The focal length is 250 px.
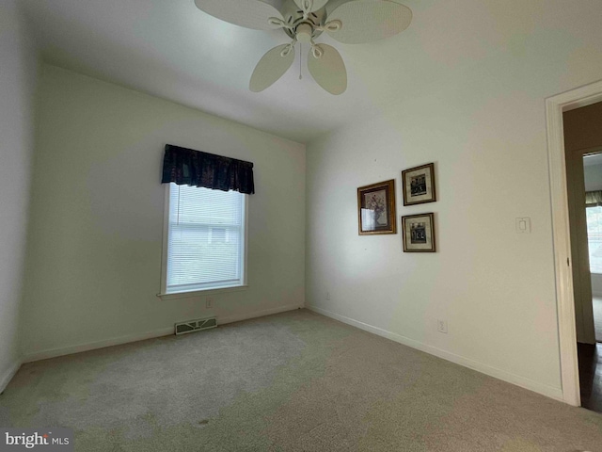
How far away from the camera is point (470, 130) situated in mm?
2246

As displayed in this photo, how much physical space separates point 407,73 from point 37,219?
12.1 feet

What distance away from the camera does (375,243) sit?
9.93 ft

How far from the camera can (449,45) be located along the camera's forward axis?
201 centimetres

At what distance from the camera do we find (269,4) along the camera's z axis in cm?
149

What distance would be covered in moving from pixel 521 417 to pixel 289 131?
3729 mm

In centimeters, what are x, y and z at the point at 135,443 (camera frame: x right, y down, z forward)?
(-87, 115, 131)

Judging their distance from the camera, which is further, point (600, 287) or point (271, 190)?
point (600, 287)

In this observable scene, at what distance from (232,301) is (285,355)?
1.28m

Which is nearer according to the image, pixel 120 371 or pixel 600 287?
pixel 120 371

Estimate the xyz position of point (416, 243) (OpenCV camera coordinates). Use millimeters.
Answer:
(1204, 182, 2600)

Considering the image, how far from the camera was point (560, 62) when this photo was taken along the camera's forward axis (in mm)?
1793

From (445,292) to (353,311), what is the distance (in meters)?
1.22

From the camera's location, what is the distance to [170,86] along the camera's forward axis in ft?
8.67

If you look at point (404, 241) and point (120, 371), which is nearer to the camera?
point (120, 371)

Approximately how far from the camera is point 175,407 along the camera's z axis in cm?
162

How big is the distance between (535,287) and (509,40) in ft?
6.27

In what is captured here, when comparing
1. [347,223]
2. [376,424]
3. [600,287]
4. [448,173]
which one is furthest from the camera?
[600,287]

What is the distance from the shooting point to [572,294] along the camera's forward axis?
173cm

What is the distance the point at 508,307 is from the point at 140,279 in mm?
3498

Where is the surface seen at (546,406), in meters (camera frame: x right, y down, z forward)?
(1.63, 1.20, 1.65)

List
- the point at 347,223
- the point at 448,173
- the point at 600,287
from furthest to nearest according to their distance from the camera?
1. the point at 600,287
2. the point at 347,223
3. the point at 448,173

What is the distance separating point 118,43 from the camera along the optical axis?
205cm
